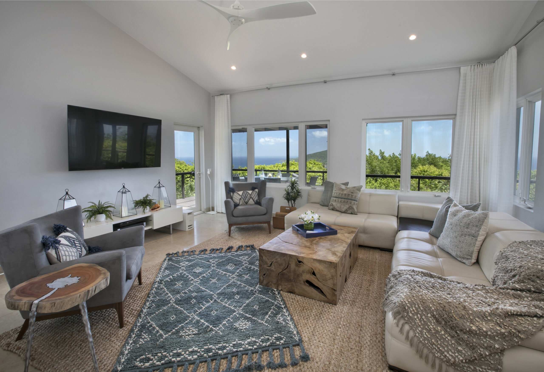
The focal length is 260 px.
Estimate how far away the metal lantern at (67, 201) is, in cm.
336.1
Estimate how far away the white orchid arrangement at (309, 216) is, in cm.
302.1
